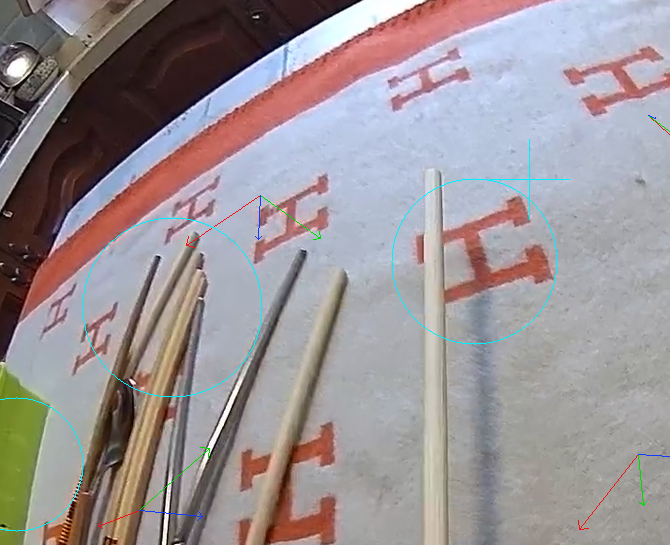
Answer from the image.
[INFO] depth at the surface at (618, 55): 240mm
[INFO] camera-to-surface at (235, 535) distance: 198mm
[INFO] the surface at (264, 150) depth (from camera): 377mm
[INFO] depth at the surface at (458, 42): 326mm
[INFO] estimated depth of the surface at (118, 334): 358mm
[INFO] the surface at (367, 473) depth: 180mm
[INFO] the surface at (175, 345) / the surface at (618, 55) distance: 262mm
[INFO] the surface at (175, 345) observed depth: 293mm
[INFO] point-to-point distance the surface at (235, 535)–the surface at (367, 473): 61mm
